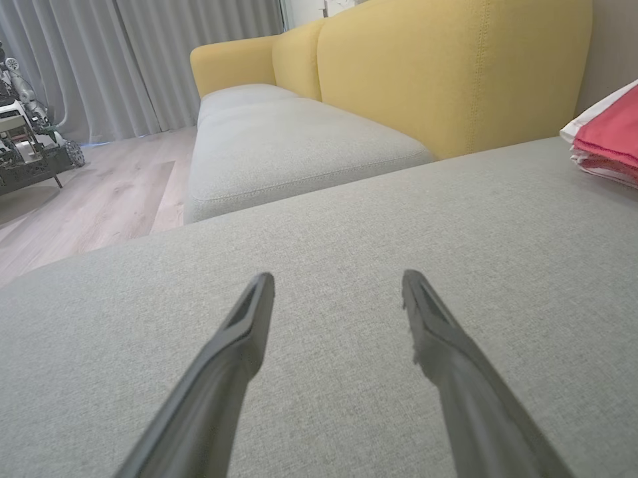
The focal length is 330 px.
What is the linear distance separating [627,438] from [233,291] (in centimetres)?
28.0

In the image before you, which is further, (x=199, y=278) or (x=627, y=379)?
(x=199, y=278)

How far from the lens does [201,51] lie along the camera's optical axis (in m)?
2.556

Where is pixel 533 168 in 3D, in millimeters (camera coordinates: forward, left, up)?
(417, -286, 93)

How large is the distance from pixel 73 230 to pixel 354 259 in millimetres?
1624

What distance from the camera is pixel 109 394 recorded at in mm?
222

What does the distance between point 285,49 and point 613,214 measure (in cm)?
222.3

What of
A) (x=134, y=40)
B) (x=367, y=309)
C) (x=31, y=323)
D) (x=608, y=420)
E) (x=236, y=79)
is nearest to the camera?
(x=608, y=420)

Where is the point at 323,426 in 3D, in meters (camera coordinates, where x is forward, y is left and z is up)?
(0.185, -0.003, -0.106)

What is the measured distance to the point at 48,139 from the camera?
2.382 metres

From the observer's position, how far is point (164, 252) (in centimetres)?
38.1

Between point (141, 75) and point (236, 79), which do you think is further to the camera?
point (141, 75)

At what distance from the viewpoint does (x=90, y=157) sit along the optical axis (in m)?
2.818

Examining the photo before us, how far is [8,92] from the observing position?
213.2cm

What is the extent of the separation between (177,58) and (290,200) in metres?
3.633

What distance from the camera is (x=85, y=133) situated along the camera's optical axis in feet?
10.928

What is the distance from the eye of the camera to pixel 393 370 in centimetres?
20.5
